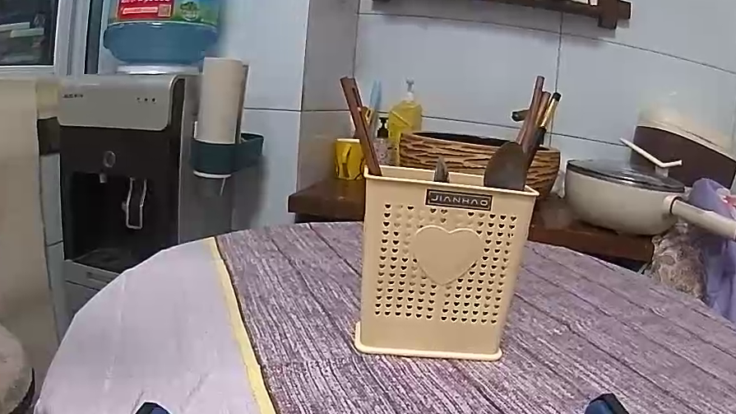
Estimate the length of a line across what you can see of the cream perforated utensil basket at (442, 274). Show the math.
Physical size ≈ 13.2 cm
Edges: (362, 258), (518, 269)
Apparent size = √((518 - 362)² + (269 - 258)²) = 156 px
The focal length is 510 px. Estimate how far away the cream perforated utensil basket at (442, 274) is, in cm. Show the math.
Depth = focal length × physical size / apparent size = 510 × 13.2 / 156 = 43.2 cm
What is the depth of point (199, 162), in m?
0.934
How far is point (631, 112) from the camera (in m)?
1.294
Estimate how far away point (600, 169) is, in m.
0.974
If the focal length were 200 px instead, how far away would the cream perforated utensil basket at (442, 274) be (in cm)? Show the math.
Depth = focal length × physical size / apparent size = 200 × 13.2 / 156 = 16.9 cm
